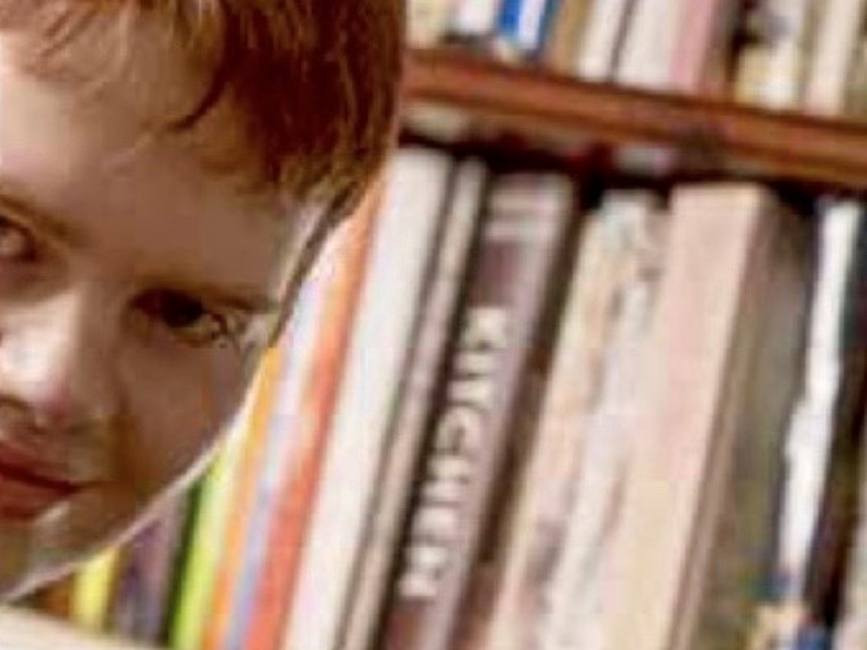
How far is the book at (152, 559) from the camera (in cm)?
230.4
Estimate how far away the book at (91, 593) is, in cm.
230.6
